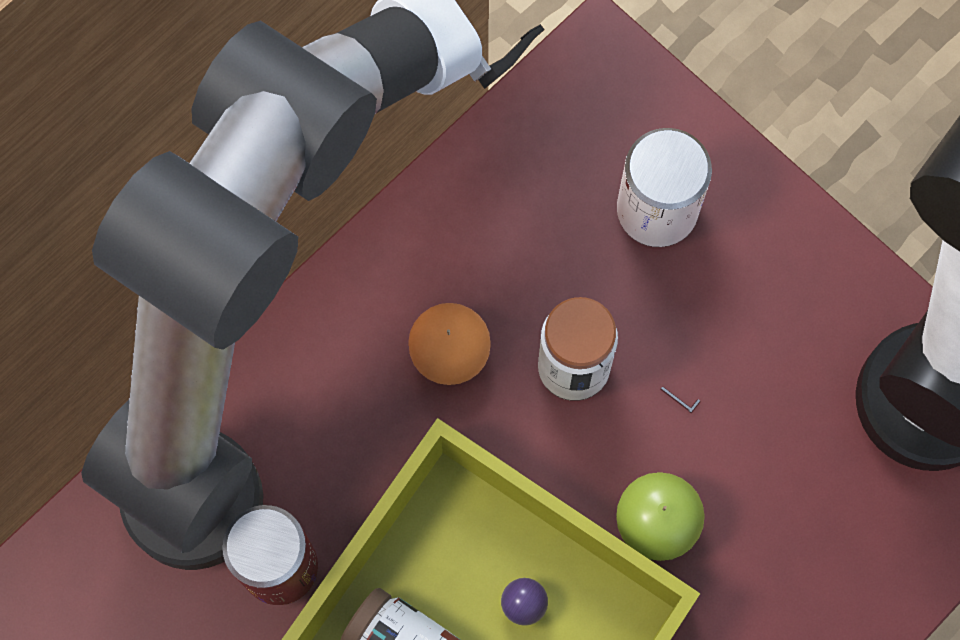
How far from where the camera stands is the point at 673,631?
148.1 cm

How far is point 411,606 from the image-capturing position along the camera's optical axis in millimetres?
1521

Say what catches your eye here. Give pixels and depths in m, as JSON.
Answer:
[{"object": "ball", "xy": [524, 601], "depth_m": 1.520}, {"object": "jar", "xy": [577, 348], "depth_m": 1.499}]

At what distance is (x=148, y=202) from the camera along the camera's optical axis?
1.164 meters

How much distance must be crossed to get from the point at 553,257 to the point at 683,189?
0.155 meters

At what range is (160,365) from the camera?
126.1cm

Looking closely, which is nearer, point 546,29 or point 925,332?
point 925,332

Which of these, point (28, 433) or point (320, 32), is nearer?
point (320, 32)

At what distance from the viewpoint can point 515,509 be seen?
158.1 cm

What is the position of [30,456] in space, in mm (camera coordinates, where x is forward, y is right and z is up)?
(1960, -482, -146)

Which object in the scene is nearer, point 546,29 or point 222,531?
point 222,531

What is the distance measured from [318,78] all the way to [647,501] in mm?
468

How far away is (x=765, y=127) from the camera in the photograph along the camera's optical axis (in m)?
2.407

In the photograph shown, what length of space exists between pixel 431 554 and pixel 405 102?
2.147ft

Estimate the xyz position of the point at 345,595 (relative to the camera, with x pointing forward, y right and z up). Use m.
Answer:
(1.562, -0.115, -0.235)

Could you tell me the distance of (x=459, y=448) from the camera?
1.525 meters

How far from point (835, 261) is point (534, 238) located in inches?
10.68

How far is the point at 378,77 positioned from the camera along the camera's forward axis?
53.14 inches
